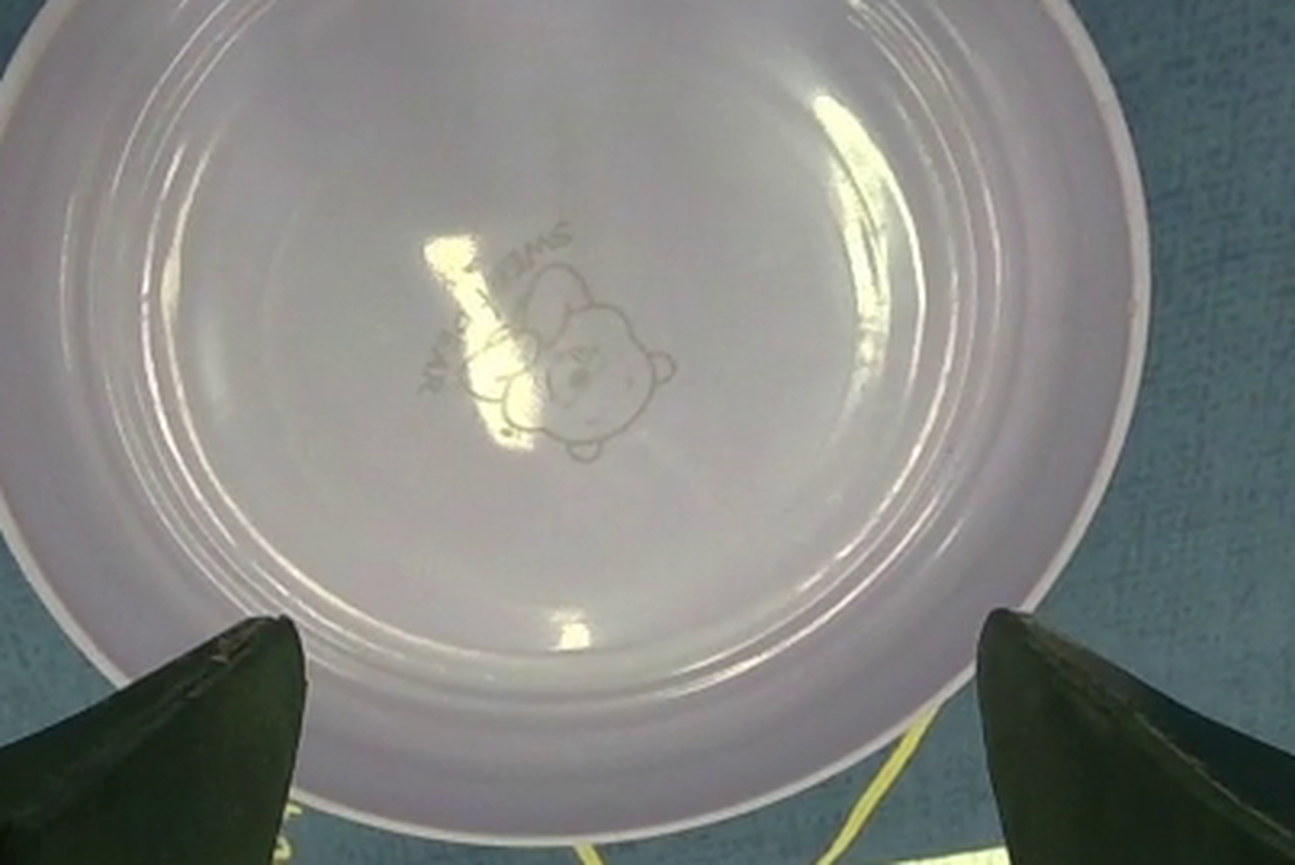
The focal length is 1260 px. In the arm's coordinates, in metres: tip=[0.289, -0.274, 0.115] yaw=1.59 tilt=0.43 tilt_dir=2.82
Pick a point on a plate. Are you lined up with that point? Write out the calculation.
Plate: pixel (551, 245)
Spot straight below the gripper: (563, 357)
Error right in the picture ~ -0.002 m
Error up in the picture ~ 0.021 m
Picture right, in the arm's axes = (cos(yaw), sin(yaw)) = (cos(1.59), sin(1.59)) = (-0.019, 1.000)
Picture up, in the arm's axes = (-sin(yaw), cos(yaw)) = (-1.000, -0.019)
Move = error right * picture right + error up * picture up = -0.002 * (-0.019, 1.000) + 0.021 * (-1.000, -0.019) = (-0.021, -0.002) m
Goal = tip + move = (0.289, -0.274) + (-0.021, -0.002) = (0.268, -0.276) m
Length of the move = sqrt((-0.021)**2 + (-0.002)**2) = 0.021 m
Lined up (within 0.02 m)? 0.021 >= 0.02, so no
